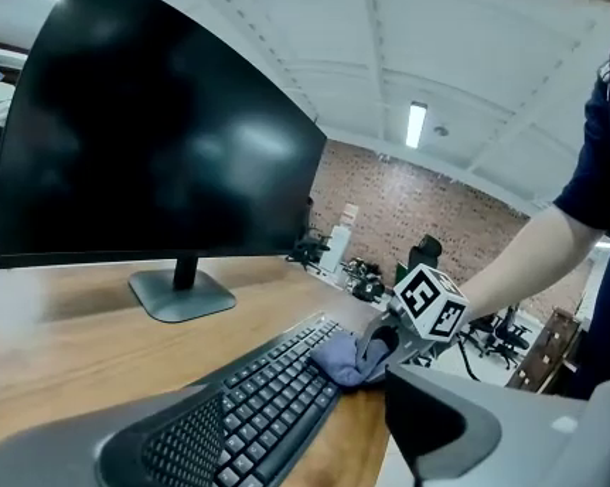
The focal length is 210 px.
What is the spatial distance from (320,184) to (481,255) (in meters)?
3.45

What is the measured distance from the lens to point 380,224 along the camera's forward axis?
400.2 cm

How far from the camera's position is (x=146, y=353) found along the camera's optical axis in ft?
0.74

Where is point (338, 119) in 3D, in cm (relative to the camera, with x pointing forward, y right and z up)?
(405.6, 68.4, 252.0)

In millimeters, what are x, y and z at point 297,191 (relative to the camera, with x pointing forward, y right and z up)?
(559, -18, 137)

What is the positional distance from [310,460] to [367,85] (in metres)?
3.65

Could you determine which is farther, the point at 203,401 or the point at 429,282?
the point at 429,282

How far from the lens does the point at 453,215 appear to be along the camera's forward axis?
3538mm

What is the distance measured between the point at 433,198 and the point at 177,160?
14.218 feet

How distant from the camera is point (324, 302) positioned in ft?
2.01

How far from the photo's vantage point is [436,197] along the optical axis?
3657mm

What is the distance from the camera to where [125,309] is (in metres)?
0.28

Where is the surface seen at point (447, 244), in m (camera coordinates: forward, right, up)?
(3.563, 2.654, 0.036)

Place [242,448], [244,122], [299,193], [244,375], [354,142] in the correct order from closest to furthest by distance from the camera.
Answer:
1. [242,448]
2. [244,375]
3. [244,122]
4. [299,193]
5. [354,142]

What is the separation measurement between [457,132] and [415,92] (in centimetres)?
95.8

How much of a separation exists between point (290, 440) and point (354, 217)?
4.18 meters

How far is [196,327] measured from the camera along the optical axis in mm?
318

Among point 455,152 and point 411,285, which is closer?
point 411,285

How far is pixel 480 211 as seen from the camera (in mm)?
3360

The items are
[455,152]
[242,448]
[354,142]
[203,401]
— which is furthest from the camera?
[354,142]

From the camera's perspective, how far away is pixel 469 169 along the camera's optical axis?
3349 mm

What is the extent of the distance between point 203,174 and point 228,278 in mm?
305

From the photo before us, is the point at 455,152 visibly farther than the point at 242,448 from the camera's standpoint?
Yes
